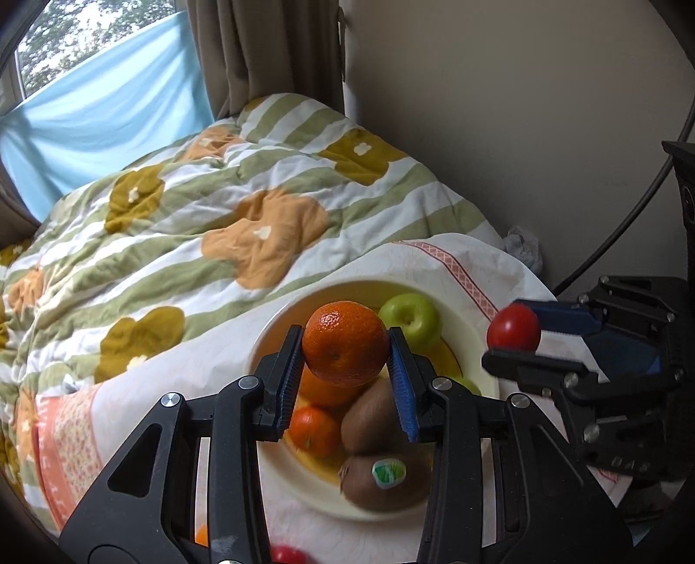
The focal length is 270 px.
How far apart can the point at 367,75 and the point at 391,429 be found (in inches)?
46.47

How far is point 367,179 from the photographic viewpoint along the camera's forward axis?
64.8cm

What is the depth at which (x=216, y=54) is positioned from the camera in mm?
658

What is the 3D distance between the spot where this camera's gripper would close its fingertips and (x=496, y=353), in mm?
74

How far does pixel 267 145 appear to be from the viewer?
2.492 ft

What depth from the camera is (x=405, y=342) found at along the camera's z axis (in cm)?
10.3

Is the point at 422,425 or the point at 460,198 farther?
the point at 460,198

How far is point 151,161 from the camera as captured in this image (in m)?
0.746

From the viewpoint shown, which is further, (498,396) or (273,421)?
(498,396)

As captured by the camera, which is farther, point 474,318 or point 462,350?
point 474,318

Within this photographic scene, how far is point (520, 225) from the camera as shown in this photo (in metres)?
0.673

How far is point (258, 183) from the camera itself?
619 millimetres

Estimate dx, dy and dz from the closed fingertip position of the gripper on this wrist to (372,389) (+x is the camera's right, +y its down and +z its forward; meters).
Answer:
(0.018, 0.047, 0.033)

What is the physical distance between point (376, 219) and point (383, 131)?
67.8cm

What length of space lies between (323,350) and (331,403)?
92mm

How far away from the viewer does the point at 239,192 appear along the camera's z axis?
0.595 metres

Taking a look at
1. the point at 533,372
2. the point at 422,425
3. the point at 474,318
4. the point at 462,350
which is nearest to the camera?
the point at 422,425

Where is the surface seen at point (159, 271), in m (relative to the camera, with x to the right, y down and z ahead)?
(-0.394, 0.012, 0.465)

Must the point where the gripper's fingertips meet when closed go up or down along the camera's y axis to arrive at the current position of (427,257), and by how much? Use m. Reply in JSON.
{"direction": "up", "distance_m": 0.044}

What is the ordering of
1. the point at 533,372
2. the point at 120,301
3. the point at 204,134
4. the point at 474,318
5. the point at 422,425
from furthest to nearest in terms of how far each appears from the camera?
the point at 204,134 > the point at 120,301 > the point at 474,318 > the point at 533,372 > the point at 422,425

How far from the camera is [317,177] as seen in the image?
2.008ft

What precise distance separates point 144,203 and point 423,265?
0.713m

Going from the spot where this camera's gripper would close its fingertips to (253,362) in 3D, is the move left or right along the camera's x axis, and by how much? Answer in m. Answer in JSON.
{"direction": "left", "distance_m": 0.070}

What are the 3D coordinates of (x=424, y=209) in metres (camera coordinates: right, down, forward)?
(0.164, -0.120, 0.542)

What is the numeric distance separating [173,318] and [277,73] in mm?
942

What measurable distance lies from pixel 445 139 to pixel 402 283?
0.760 metres

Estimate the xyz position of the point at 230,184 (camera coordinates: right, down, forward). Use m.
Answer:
(-0.287, -0.202, 0.597)
